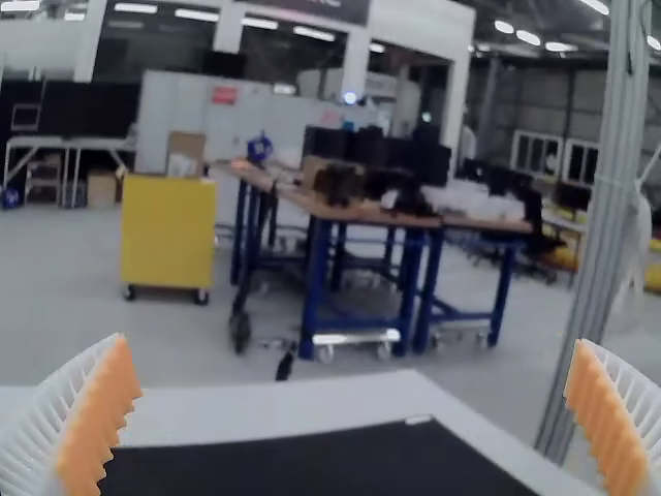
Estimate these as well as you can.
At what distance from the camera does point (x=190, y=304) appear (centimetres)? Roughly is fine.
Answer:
429 centimetres.
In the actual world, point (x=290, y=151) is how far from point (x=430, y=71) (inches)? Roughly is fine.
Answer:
78 inches.
